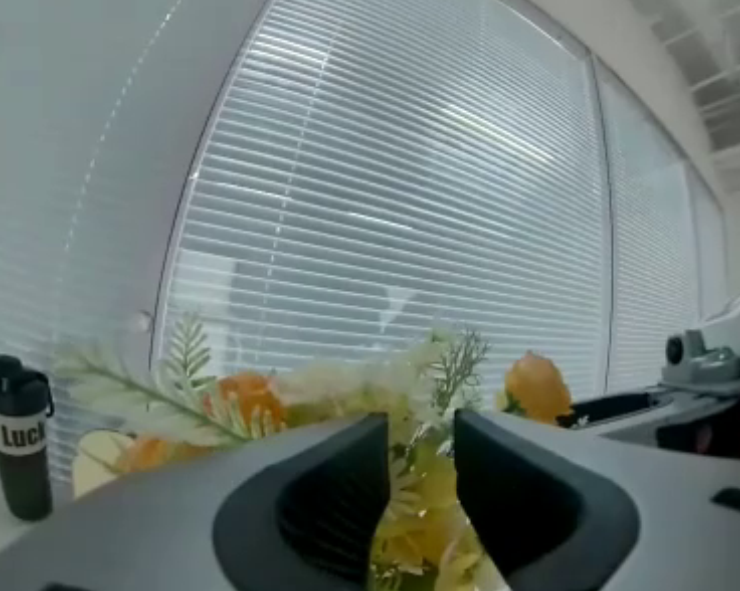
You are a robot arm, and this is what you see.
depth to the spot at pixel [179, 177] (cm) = 43.4
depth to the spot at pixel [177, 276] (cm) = 44.1
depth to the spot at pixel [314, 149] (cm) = 49.8
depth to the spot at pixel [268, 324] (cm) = 48.4
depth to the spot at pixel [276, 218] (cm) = 48.4
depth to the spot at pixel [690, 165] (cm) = 108.7
